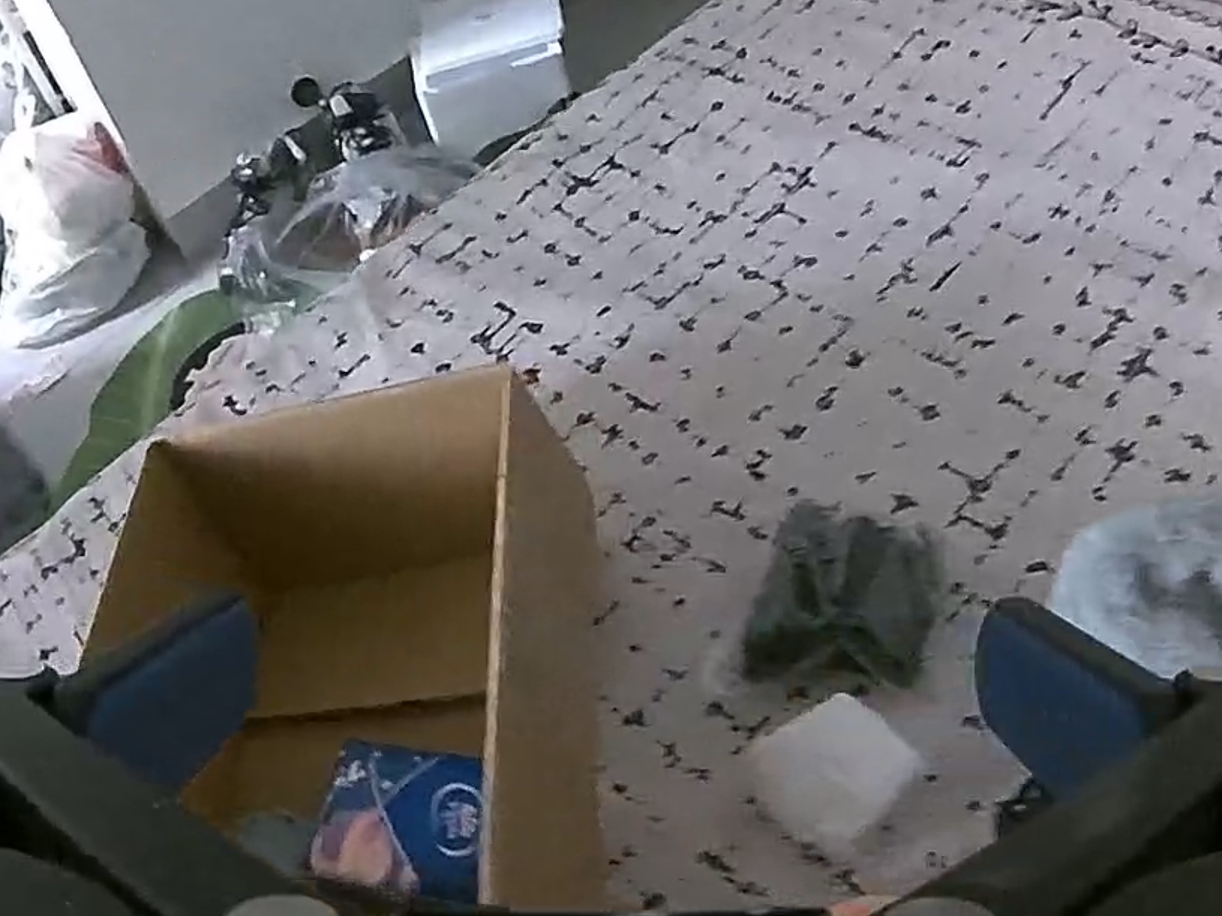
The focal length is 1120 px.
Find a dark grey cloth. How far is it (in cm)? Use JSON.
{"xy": [846, 598], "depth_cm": 34.8}
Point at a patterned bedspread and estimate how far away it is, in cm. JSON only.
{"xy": [1108, 246], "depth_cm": 46.8}
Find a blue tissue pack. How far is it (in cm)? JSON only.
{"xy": [411, 823], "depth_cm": 32.7}
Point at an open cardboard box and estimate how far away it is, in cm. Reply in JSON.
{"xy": [539, 531], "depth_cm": 35.2}
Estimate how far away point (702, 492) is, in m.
0.439
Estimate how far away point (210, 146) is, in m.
1.452
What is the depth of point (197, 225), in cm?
146.5
